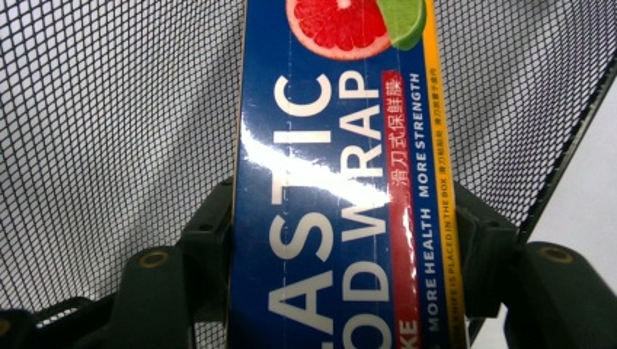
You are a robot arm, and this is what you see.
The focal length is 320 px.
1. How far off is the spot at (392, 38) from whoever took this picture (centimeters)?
Approx. 8.3 cm.
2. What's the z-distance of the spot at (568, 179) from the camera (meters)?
Approx. 0.166 m.
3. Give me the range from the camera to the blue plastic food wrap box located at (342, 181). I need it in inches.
Approx. 3.0 in.
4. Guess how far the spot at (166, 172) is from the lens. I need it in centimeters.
Approx. 19.3 cm.
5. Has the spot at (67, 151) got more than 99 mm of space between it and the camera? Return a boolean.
True
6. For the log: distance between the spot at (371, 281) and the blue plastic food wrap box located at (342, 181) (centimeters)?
Approx. 2.4 cm.
